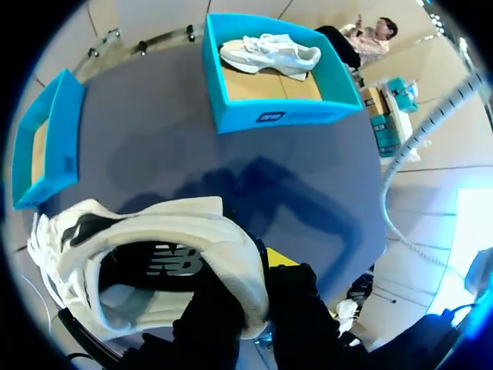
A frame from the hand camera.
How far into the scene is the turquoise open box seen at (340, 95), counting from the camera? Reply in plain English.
Judging by eye, the turquoise open box seen at (340, 95) is 38.4 centimeters from the camera.
